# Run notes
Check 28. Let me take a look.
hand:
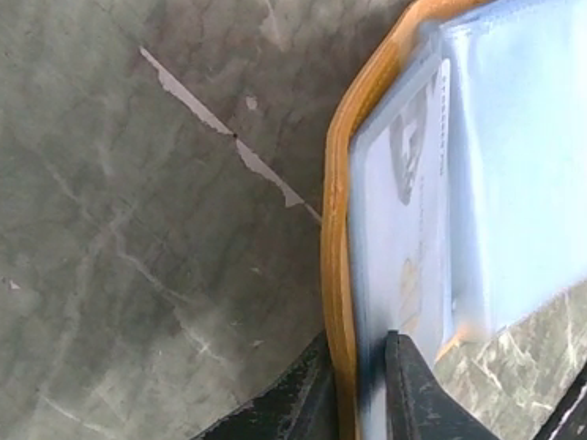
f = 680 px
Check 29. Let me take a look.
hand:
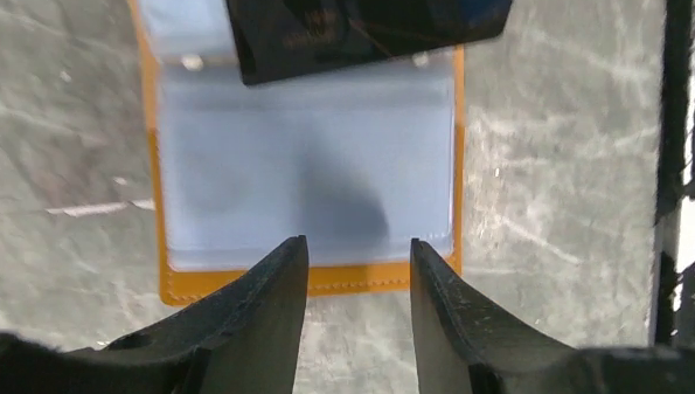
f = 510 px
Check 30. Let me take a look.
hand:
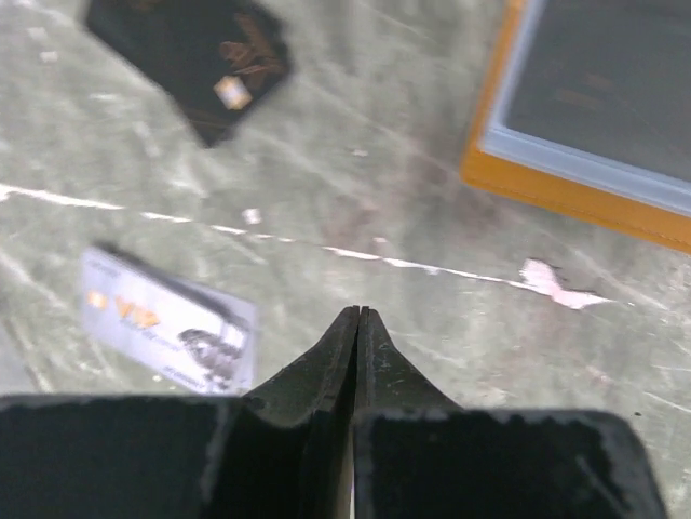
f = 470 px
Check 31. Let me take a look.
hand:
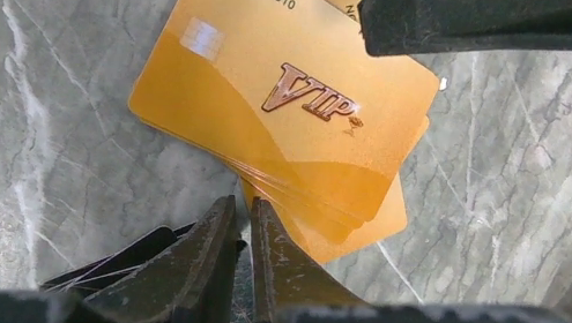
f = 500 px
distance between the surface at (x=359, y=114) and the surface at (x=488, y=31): 5.9 cm
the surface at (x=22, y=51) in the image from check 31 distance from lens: 12.3 cm
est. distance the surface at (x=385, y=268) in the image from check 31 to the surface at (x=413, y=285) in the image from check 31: 1.5 cm
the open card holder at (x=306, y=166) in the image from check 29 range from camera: 16.5 cm
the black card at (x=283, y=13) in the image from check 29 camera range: 13.6 cm
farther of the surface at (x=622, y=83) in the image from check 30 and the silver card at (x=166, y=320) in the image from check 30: The silver card at (x=166, y=320) in the image from check 30
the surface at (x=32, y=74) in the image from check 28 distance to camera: 12.6 cm
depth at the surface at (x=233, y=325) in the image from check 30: 23.7 cm
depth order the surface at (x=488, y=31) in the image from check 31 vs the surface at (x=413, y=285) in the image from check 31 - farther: The surface at (x=413, y=285) in the image from check 31
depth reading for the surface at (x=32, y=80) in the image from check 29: 16.3 cm
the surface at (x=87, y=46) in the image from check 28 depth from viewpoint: 12.9 cm
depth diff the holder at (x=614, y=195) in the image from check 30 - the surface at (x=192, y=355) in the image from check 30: -10.1 cm
